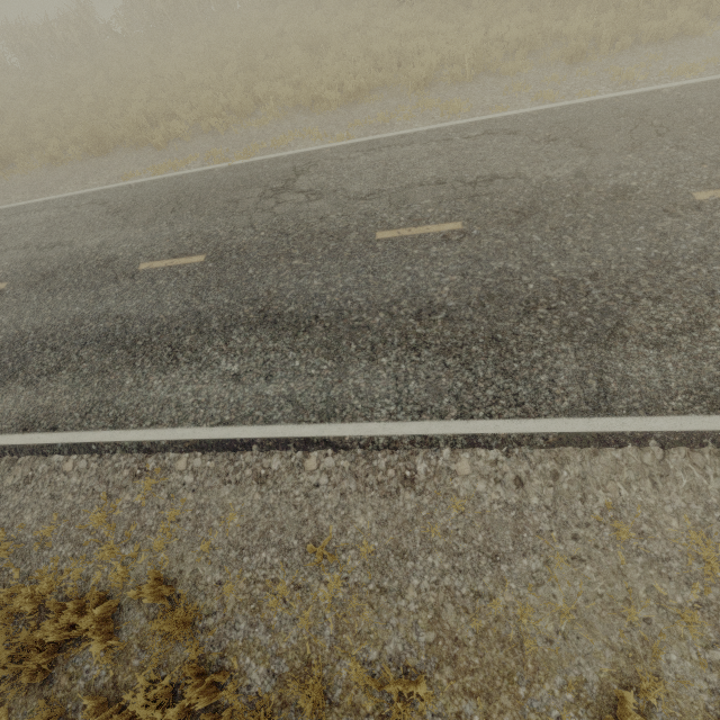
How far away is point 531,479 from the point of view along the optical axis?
4227mm

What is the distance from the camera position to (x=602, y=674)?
130 inches

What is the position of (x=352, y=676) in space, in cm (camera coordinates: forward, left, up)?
(364, 7, -321)

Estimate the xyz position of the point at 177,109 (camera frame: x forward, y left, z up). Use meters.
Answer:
(11.80, 5.99, 8.20)

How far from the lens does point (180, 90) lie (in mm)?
12258

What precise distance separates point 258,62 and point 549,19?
929cm

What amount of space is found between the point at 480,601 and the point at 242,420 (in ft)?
12.2

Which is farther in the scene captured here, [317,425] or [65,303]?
[65,303]

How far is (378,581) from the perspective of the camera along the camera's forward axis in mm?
4023

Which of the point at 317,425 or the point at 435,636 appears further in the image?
the point at 317,425

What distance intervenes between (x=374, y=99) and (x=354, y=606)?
37.5ft

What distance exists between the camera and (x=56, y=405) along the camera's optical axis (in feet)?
19.9

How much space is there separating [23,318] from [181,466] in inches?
213

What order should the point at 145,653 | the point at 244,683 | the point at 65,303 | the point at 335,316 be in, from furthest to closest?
1. the point at 65,303
2. the point at 335,316
3. the point at 145,653
4. the point at 244,683

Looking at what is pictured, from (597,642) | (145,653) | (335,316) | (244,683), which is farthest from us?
(335,316)

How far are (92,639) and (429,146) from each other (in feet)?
32.4

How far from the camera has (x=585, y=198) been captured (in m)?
6.01

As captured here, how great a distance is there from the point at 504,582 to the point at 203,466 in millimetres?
4077

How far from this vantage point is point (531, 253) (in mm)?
5637

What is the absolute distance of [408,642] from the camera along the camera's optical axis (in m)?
3.69

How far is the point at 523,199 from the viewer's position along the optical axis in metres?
6.29

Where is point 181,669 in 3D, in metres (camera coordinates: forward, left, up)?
(3.96, 1.96, -3.41)
